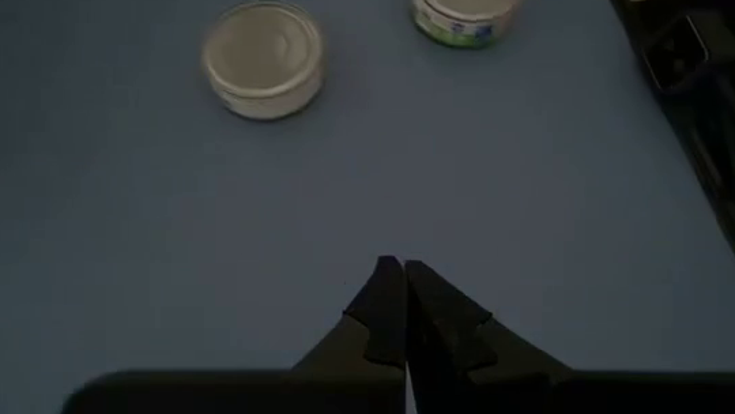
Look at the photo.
nearer the camera? the surface at (362, 98) or the surface at (539, 330)
Answer in a sentence.
The surface at (539, 330) is closest.
nearer the camera? the surface at (643, 130) or the surface at (241, 312)
Answer in a sentence.
The surface at (241, 312) is closest.
How distant is the surface at (539, 330) from the surface at (241, 312)? Give it in centimeters. Answer in a sentence.
It comes to 18.8 centimeters.
Report the depth value at the surface at (583, 219). Give it in centimeters. Answer in a sentence.
The depth is 30.3 centimeters.
